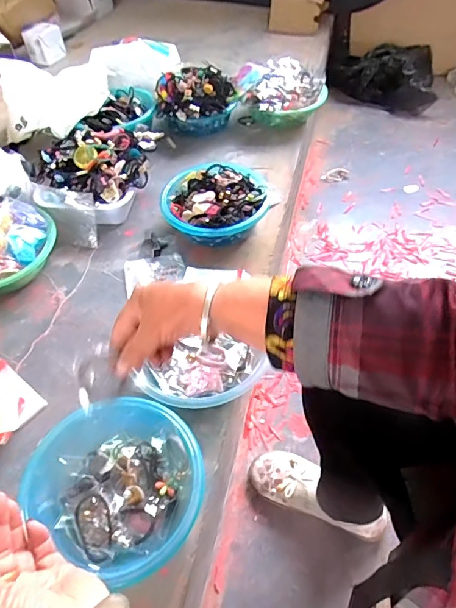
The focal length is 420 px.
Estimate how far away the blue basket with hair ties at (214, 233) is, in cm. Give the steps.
Edges: (159, 203), (271, 203)
Actual span ~ 24.0 cm
Apparent span = 271 - 159 = 112 px
Depth = focal length * actual span / apparent span = 420 * 24.0 / 112 = 90.0 cm
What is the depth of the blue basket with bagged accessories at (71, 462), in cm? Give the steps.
Edges: (57, 549), (185, 422)
Actual span ~ 24.1 cm
Apparent span = sqrt((185 - 57)**2 + (549 - 422)**2) = 180 px
Depth = focal length * actual span / apparent span = 420 * 24.1 / 180 = 56.2 cm
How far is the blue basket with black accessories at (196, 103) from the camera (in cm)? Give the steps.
Edges: (156, 99), (237, 99)
Actual span ~ 21.5 cm
Apparent span = 237 - 156 = 81 px
Depth = focal length * actual span / apparent span = 420 * 21.5 / 81 = 111.5 cm
